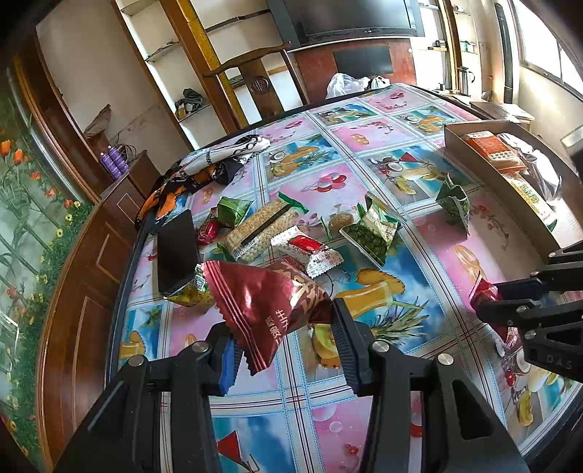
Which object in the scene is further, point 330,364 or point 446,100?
point 446,100

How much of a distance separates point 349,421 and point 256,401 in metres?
0.079

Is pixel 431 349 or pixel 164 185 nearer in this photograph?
pixel 431 349

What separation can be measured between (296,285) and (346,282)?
0.406 ft

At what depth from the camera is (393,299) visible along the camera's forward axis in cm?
17.8

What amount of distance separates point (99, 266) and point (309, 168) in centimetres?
112.4

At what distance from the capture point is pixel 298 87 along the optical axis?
93.5cm

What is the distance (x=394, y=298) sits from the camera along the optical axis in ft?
0.585

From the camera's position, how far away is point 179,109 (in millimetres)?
1102

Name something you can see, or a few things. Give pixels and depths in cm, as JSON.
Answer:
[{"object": "maroon pouch", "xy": [266, 302], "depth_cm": 8.5}, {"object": "cracker pack", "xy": [260, 226], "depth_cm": 26.0}, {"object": "table", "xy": [430, 233], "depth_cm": 20.4}]

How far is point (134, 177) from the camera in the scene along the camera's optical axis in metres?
1.135

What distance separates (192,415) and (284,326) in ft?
0.160

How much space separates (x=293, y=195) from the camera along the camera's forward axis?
31.0 cm

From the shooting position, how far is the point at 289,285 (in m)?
0.091

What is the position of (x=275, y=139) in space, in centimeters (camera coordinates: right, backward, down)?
(-3.5, -46.8, -23.8)

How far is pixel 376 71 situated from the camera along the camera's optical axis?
1.299 meters

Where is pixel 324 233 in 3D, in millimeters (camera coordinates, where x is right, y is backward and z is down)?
(38, -249, -13)

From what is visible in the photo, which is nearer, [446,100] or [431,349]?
[431,349]
